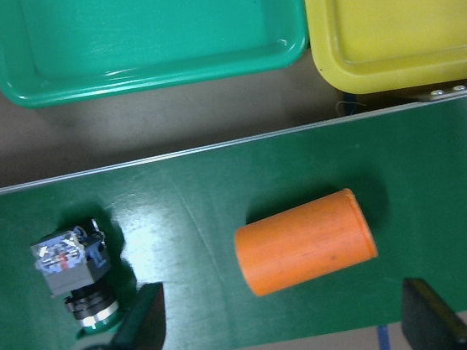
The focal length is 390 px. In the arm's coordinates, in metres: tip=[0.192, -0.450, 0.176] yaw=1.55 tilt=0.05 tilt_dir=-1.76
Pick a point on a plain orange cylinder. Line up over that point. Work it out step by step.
Plain orange cylinder: at (316, 238)
Spot straight below the gripper: (278, 226)
Offset right in the picture: about 0.023 m
Offset up in the picture: about -0.006 m
Picture right, in the arm's axes = (cos(yaw), sin(yaw)) = (cos(1.55), sin(1.55)) = (0.021, 1.000)
Picture up, in the arm's axes = (-sin(yaw), cos(yaw)) = (-1.000, 0.021)
Move = offset right * picture right + offset up * picture up = 0.023 * (0.021, 1.000) + (-0.006) * (-1.000, 0.021) = (0.006, 0.023) m
Target = tip + move = (0.192, -0.450) + (0.006, 0.023) = (0.198, -0.427) m
Length of the move = sqrt(0.006^2 + 0.023^2) = 0.024 m
Lined up already (within 0.02 m)? 0.024 >= 0.02, so no
